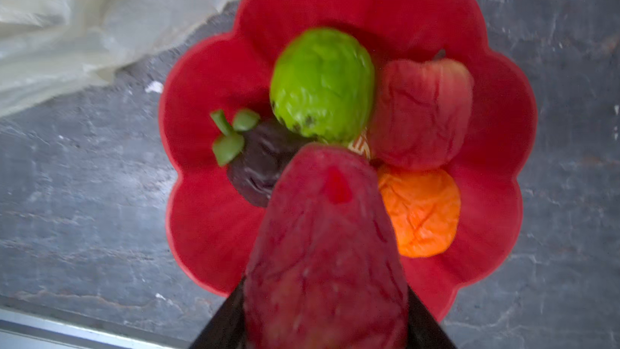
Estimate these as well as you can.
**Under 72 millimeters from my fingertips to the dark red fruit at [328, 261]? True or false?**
True.

